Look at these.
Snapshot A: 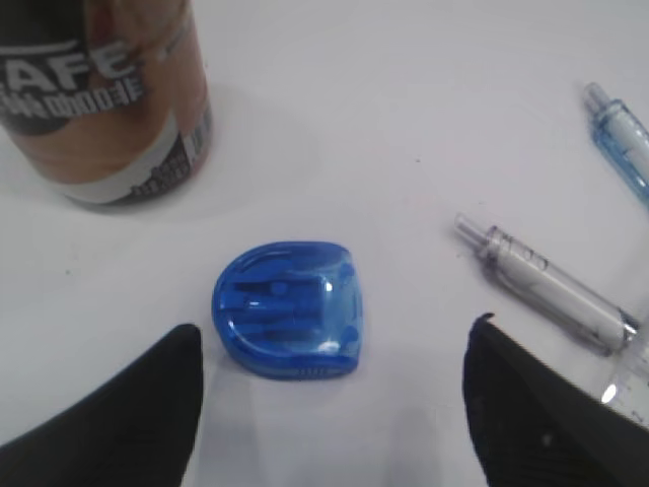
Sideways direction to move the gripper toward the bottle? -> left
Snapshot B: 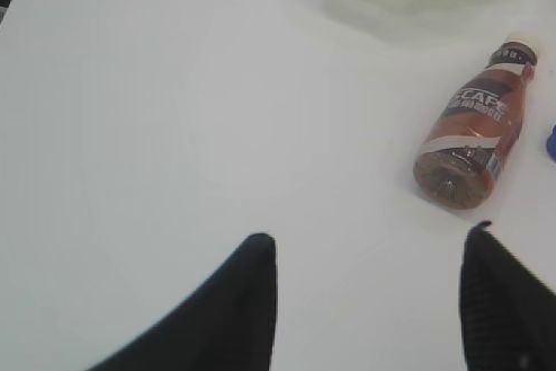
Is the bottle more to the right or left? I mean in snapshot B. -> right
